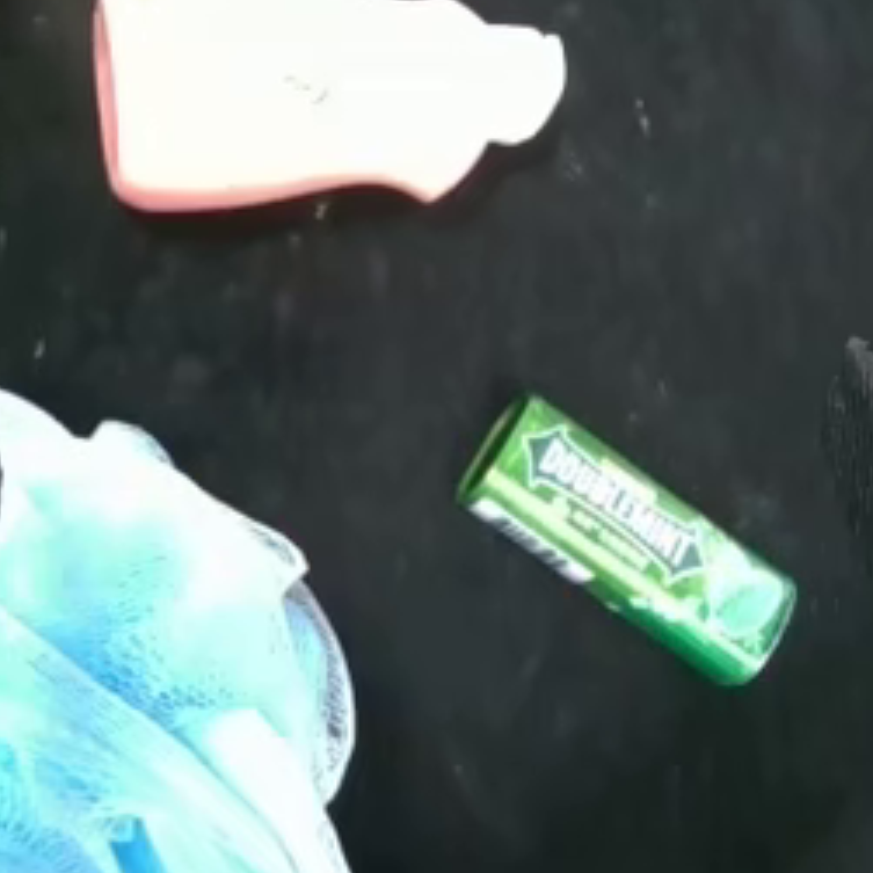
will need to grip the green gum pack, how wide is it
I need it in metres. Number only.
0.029

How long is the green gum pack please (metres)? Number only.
0.083

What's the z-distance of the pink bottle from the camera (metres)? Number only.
0.251

